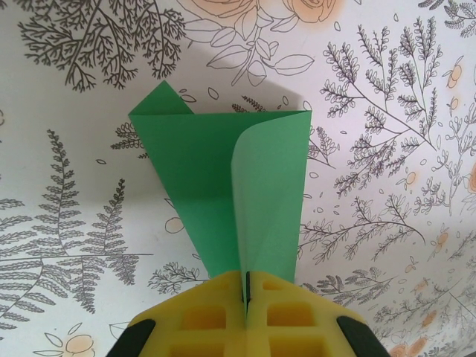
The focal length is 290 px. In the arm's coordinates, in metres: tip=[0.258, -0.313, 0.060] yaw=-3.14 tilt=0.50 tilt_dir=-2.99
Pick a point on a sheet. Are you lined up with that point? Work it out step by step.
Sheet: pixel (194, 171)
Where the gripper would land: (199, 225)
Offset right in the image ≈ 0.000 m
Offset up in the image ≈ 0.026 m
Image right, in the arm's axes = (cos(yaw), sin(yaw)) = (cos(-3.14), sin(-3.14)) = (-1.000, -0.002)
Image up, in the arm's axes = (-sin(yaw), cos(yaw)) = (0.002, -1.000)
Move = offset right * image right + offset up * image up = 0.000 * (-1.000, -0.002) + 0.026 * (0.002, -1.000) = (0.000, -0.026) m
Goal = tip + move = (0.258, -0.313) + (0.000, -0.026) = (0.258, -0.339) m
Length of the move = sqrt(0.000^2 + (-0.026)^2) = 0.026 m
Lined up (within 0.02 m)? 0.026 >= 0.02, so no
